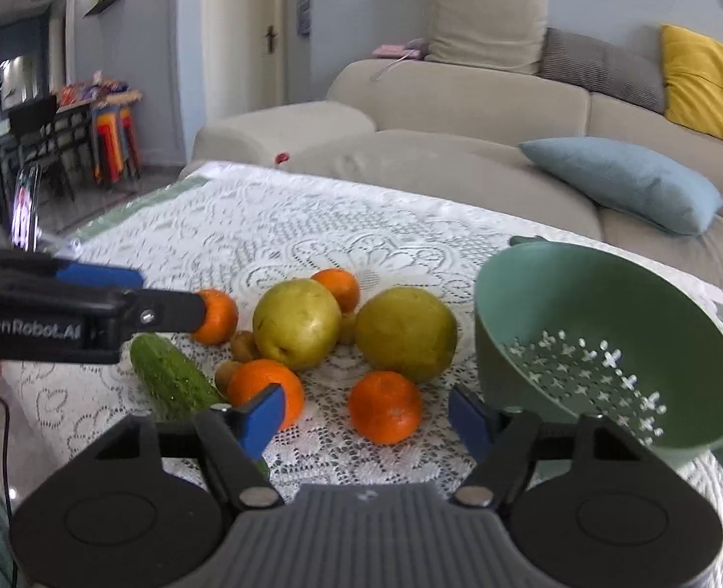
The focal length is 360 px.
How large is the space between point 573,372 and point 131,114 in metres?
3.11

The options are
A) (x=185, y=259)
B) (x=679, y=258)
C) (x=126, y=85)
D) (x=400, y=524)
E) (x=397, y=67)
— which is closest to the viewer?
(x=400, y=524)

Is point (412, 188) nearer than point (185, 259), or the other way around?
point (185, 259)

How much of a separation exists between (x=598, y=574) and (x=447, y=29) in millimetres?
1489

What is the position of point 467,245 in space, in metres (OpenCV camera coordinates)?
(0.129, -0.059, 0.435)

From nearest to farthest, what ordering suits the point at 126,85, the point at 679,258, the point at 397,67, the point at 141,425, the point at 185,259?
the point at 141,425 → the point at 185,259 → the point at 679,258 → the point at 397,67 → the point at 126,85

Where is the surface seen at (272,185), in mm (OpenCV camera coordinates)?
(-161, -196, 629)

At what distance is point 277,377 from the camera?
20.2 centimetres

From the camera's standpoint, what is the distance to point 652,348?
0.22 m

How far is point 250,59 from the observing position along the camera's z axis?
92.36 inches

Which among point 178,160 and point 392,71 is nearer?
point 392,71

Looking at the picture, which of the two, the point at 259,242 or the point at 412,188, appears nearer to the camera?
the point at 259,242

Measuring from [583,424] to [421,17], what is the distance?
63.51 inches

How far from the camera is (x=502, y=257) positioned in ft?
0.79

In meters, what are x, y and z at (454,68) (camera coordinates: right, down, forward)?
(0.329, -0.812, 1.115)

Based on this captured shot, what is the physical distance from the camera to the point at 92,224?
1.703ft

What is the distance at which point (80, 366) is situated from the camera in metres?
0.25

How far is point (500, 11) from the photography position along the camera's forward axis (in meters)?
0.96

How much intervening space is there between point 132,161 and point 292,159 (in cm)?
222.9

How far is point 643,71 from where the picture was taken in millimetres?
811

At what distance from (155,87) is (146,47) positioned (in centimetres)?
34.2

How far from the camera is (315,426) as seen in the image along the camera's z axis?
220mm

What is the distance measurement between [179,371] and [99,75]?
333.0 cm
